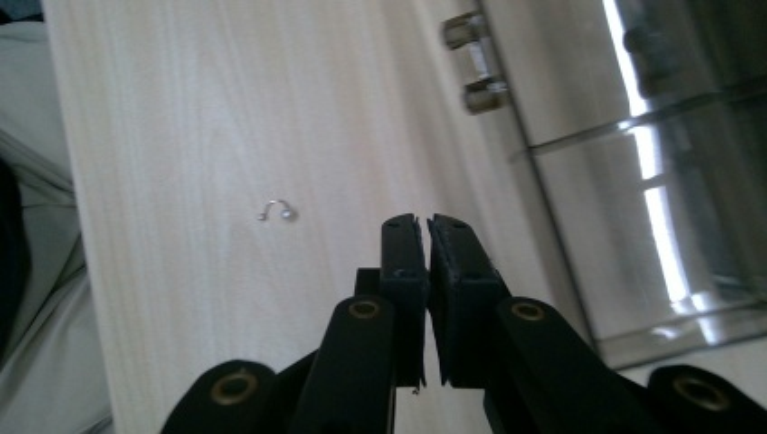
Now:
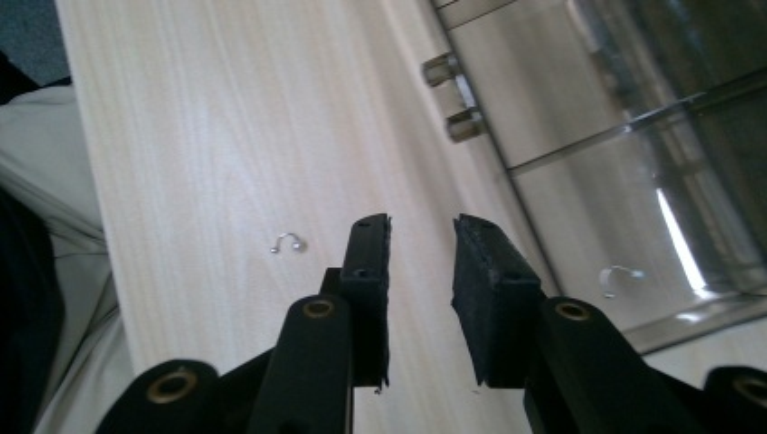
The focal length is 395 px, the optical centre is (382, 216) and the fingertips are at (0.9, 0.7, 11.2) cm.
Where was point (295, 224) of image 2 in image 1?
[287, 190]
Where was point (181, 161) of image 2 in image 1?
[164, 112]
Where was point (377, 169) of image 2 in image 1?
[379, 137]
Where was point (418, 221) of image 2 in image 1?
[421, 198]
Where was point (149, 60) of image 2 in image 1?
out of view
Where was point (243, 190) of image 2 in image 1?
[231, 149]
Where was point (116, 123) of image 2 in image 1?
[92, 62]
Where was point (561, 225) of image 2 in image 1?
[575, 214]
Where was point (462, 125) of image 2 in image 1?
[481, 95]
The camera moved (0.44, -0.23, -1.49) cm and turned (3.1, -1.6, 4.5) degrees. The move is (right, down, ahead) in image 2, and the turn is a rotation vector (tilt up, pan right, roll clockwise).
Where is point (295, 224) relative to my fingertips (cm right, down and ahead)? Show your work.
Same point in image 1: (287, 190)
Lens distortion: small
With the camera's turn undone = (287, 190) rotated by (-3.1, 1.6, -4.5) degrees = (298, 219)
Shift in y = 219 - 224 = -5 px, too small to triangulate
Estimated depth: about 19.2 cm
Right of the camera = (x - centre x) * depth / focal length = (295 - 382) * 19.2 / 395 = -4.2 cm
Down from the camera = (y - centre y) * depth / focal length = (224 - 216) * 19.2 / 395 = 0.4 cm
Offset = (right, down, depth) - fingertips = (-4.2, 0.4, 19.2) - (0.9, 0.7, 11.2) = (-5.1, -0.3, 8.0) cm
Would closing now pinch that exact spot? no
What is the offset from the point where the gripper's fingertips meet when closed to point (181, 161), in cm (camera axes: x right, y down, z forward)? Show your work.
Same point in image 1: (164, 112)
Lens distortion: small
With the camera's turn undone = (164, 112) rotated by (-3.1, 1.6, -4.5) degrees = (174, 152)
Shift in y = 152 - 161 = -9 px, too small to triangulate
Estimated depth: about 19.9 cm
Right of the camera = (x - centre x) * depth / focal length = (181 - 382) * 19.9 / 395 = -10.1 cm
Down from the camera = (y - centre y) * depth / focal length = (161 - 216) * 19.9 / 395 = -2.8 cm
Offset = (right, down, depth) - fingertips = (-10.1, -2.8, 19.9) - (0.9, 0.7, 11.2) = (-11.0, -3.5, 8.7) cm
Would closing now pinch that exact spot? no
